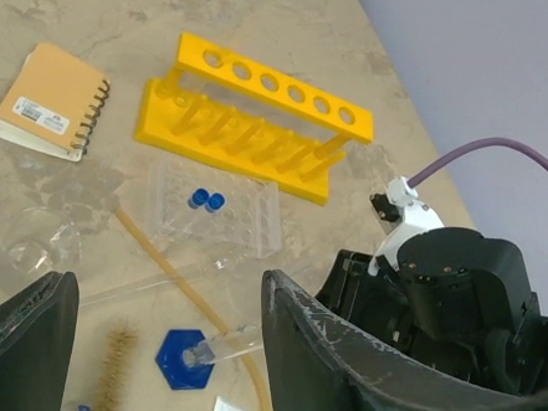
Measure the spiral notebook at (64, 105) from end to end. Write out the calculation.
Real span: about 8.5 cm
Edge pixels: (12, 85), (98, 118)
Apparent span = sqrt((98 - 12)^2 + (118 - 85)^2) = 92 px
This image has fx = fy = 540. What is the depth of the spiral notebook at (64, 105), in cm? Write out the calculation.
Depth = focal length * real span / apparent span = 540 * 8.5 / 92 = 49.9 cm
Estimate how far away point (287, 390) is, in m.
0.107
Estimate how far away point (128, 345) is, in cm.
45.9
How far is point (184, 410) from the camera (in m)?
0.456
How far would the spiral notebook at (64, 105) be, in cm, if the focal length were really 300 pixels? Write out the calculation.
Depth = focal length * real span / apparent span = 300 * 8.5 / 92 = 27.7 cm
